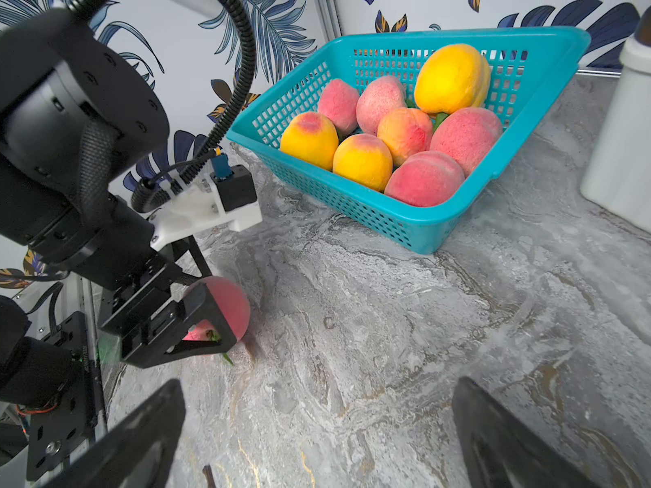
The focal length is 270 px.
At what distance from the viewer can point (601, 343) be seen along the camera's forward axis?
0.684 feet

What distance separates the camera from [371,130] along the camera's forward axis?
39.9 cm

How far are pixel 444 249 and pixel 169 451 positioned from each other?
0.277 metres

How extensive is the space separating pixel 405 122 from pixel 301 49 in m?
0.500

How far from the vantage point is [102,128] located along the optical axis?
14.0 centimetres

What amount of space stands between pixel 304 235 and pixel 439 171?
186 millimetres

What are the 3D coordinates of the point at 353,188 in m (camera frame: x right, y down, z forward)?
(0.024, -0.045, 0.235)

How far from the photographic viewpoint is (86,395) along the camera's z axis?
0.320 meters

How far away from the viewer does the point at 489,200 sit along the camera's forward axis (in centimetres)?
30.9

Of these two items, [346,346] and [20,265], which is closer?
[346,346]

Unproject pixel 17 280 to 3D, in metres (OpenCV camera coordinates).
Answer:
(-0.591, 0.065, 0.514)

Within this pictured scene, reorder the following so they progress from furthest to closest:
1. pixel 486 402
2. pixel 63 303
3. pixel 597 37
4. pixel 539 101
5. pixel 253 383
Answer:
pixel 63 303 > pixel 597 37 > pixel 253 383 > pixel 539 101 > pixel 486 402

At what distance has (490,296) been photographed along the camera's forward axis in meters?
0.252

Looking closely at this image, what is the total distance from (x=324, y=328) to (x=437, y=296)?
116 mm

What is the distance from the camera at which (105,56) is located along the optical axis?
15.8 cm

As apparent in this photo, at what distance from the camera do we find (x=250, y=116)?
0.408 m

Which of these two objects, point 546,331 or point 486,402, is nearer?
point 486,402
